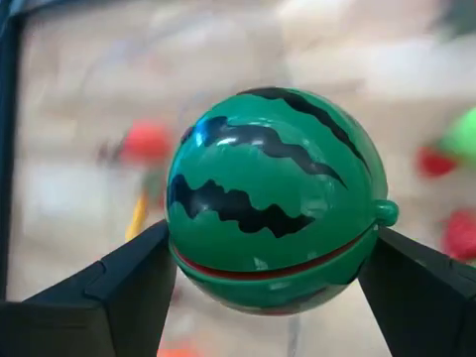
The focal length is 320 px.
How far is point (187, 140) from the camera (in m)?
0.08
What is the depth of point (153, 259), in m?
0.08
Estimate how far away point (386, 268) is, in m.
0.09
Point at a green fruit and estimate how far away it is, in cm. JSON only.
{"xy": [280, 207], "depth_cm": 7.2}
